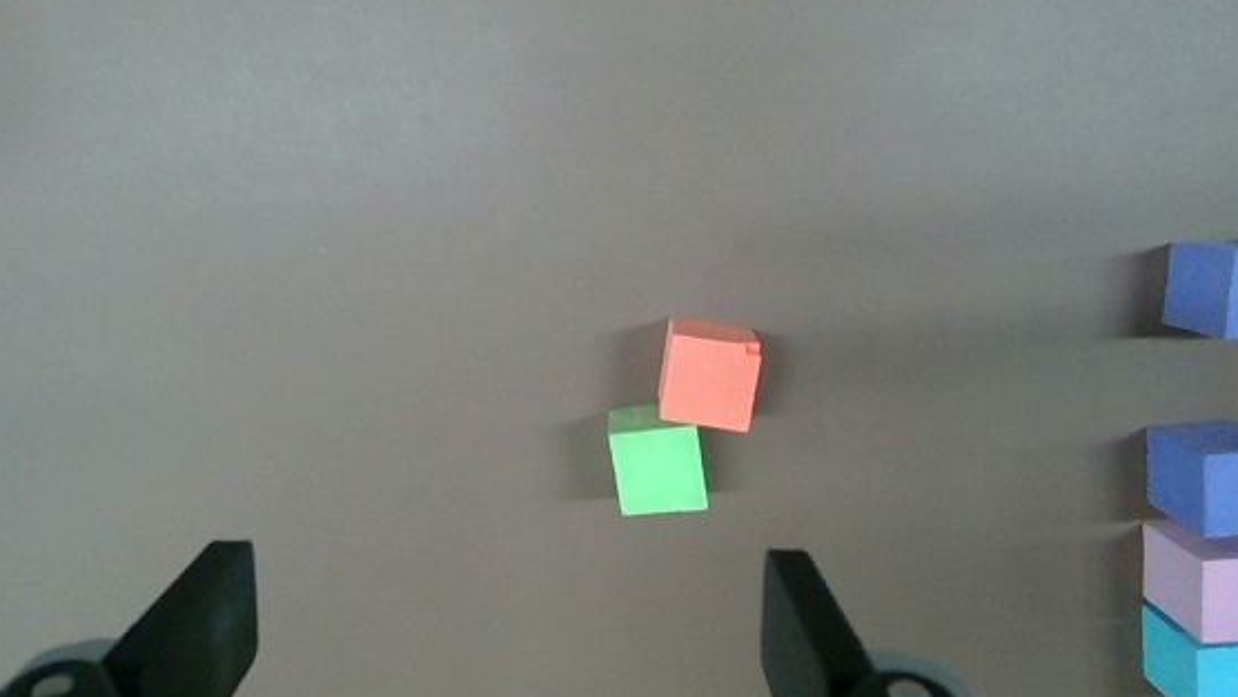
Suppose the purple block @ (x=1210, y=468) gets towed away from the green cube @ (x=655, y=453). Which side of the purple block @ (x=1210, y=468) is at the front, left or right? Answer: right
To keep a napkin apart from the pink cube @ (x=1210, y=586), which side of the photo, left or right, should it be placed on? Answer: left
From this camera angle, which side of the green cube @ (x=655, y=453) should you search to find the pink cube @ (x=1210, y=586): left or right? Answer: right
Before grasping, the arm should get the purple block @ (x=1210, y=468) into the image centre. Should the camera yaw right or left? Answer: right
If a horizontal line swept up the image from its bottom edge, which would it touch first, the pink cube @ (x=1210, y=586) or the green cube @ (x=655, y=453)? Answer: the pink cube
